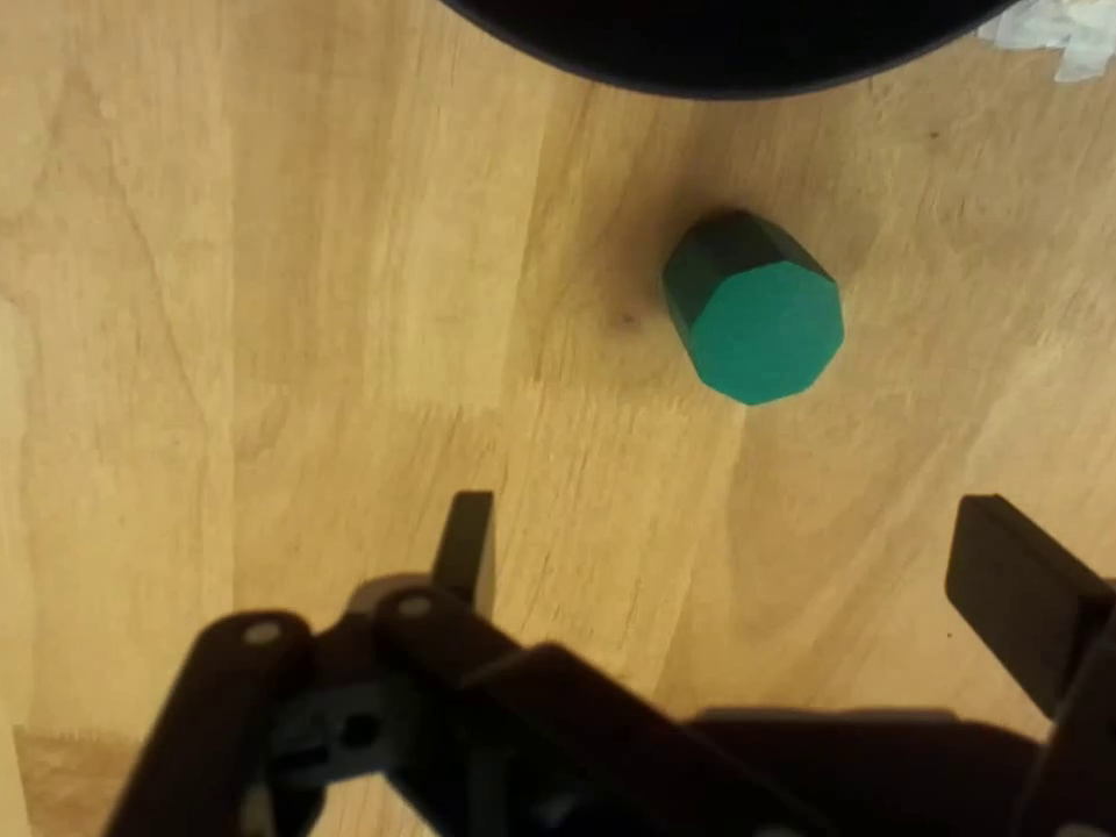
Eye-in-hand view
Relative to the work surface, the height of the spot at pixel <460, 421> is 0.0cm.
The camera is 22.5cm above the work surface.
